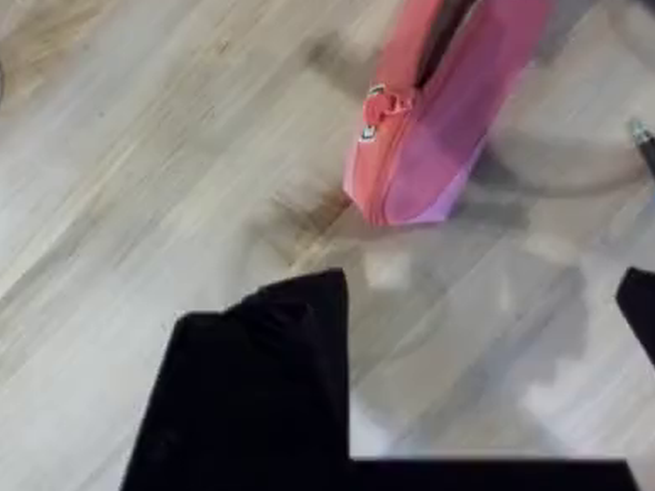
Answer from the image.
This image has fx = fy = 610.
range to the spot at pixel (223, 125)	446 mm.
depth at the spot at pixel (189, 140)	448 mm.
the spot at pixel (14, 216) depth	458 mm.
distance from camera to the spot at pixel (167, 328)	446 mm.
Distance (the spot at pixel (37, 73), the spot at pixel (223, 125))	145 mm.
